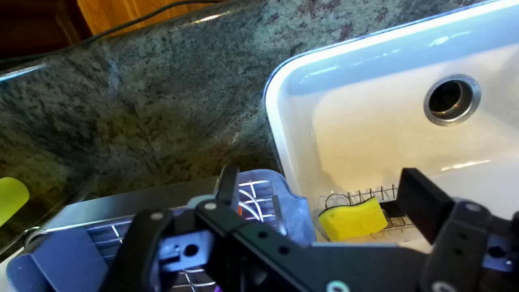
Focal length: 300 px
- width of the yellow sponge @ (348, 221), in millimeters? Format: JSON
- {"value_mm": 65}
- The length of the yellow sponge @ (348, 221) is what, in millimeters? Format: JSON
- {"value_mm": 116}
